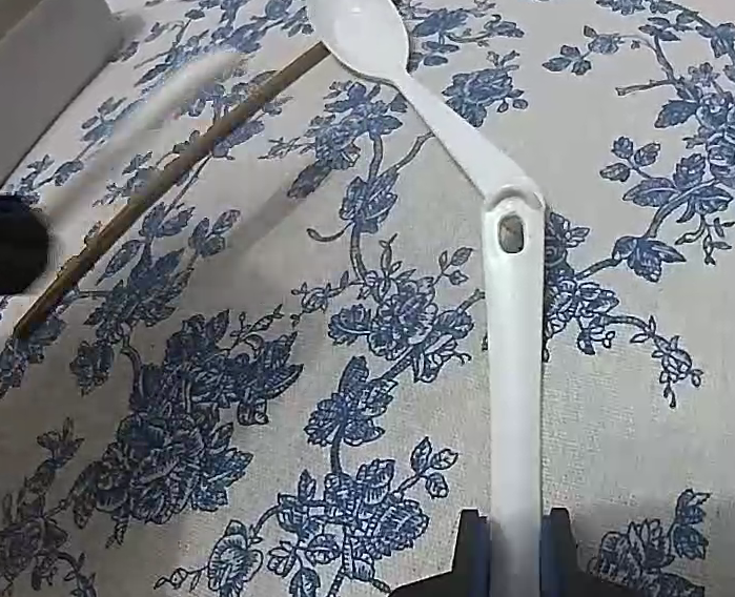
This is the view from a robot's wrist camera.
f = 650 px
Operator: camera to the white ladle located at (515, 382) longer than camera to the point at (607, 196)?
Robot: No
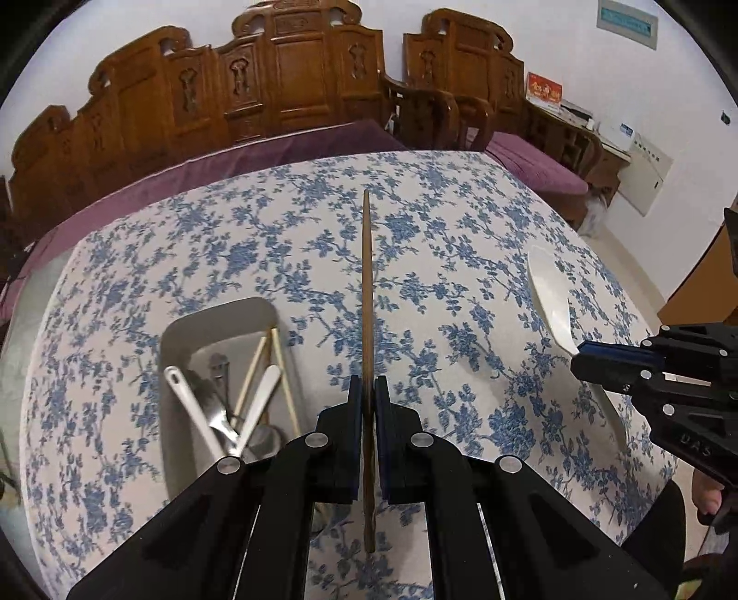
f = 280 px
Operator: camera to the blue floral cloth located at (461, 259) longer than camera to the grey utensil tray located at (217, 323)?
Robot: Yes
